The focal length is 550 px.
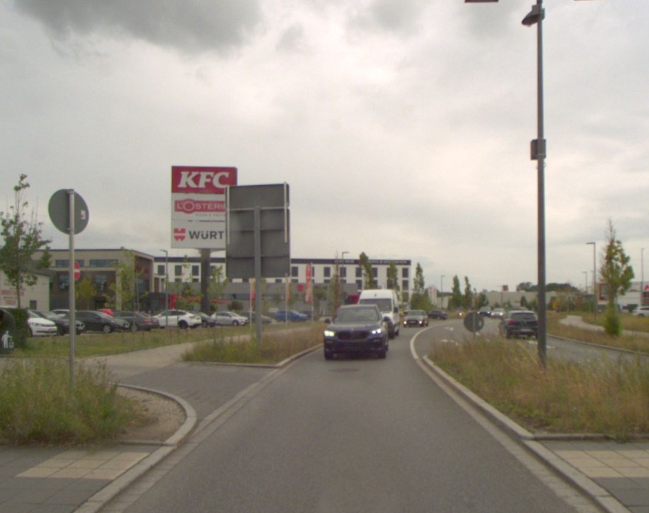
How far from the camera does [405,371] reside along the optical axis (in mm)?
13514

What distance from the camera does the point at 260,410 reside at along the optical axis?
8.82m

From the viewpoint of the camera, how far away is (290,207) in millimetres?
20695

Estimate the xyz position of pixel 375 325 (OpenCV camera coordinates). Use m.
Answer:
(1.62, 2.16, 16.75)

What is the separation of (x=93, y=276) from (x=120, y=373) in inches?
2517

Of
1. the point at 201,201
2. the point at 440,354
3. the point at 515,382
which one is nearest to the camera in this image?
the point at 515,382

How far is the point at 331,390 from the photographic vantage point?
1079cm

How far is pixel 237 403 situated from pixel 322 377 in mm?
3753

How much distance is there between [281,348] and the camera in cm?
1934

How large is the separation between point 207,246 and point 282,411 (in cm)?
6335

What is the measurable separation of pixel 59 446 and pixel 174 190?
67.6 m

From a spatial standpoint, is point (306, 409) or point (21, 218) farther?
point (21, 218)

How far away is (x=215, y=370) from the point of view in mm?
14374

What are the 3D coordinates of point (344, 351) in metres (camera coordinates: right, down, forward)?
(0.61, 2.84, 15.91)

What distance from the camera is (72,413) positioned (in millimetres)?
6116

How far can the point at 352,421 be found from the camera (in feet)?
25.2

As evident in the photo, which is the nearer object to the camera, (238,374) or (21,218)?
(238,374)

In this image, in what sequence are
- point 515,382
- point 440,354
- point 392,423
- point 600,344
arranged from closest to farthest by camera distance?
point 392,423, point 515,382, point 440,354, point 600,344

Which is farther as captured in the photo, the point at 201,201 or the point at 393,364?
the point at 201,201

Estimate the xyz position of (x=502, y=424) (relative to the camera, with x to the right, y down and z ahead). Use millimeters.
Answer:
(2362, 2219, 6939)

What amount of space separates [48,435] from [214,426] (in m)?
2.56

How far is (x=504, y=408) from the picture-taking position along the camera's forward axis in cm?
794

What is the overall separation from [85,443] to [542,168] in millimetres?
8120
